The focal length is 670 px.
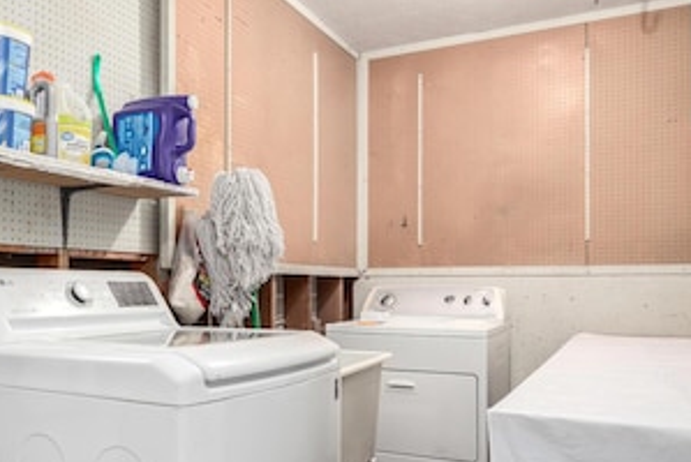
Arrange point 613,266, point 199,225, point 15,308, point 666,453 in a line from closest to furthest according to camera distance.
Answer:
point 666,453, point 15,308, point 199,225, point 613,266

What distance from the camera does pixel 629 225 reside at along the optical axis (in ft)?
12.1

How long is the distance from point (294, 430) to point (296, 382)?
0.35 feet

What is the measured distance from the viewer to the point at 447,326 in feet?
10.7

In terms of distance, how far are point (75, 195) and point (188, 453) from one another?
1.10 m

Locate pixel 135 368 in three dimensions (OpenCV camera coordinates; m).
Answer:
(-0.39, 0.25, 1.16)

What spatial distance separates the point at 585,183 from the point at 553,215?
223mm

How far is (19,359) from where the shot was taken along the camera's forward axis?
127 centimetres

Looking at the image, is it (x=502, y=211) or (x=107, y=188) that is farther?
(x=502, y=211)

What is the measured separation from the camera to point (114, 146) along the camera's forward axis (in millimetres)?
2020

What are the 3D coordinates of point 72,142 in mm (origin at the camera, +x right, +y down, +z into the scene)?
(-727, -236, 1686)

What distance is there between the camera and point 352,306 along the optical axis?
13.6 feet

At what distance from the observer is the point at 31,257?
183 cm

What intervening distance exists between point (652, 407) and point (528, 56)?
2.82 meters

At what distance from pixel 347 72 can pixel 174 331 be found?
2598 mm

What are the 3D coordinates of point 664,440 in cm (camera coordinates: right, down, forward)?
(52, 35, 119)

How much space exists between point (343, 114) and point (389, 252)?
2.84 ft

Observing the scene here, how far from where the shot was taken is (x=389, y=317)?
3751mm

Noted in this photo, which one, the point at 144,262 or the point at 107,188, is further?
the point at 144,262

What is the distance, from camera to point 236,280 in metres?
2.18

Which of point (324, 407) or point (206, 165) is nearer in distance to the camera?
point (324, 407)

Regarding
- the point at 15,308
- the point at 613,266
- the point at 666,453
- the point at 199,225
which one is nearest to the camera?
the point at 666,453

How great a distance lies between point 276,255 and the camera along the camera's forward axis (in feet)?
7.35
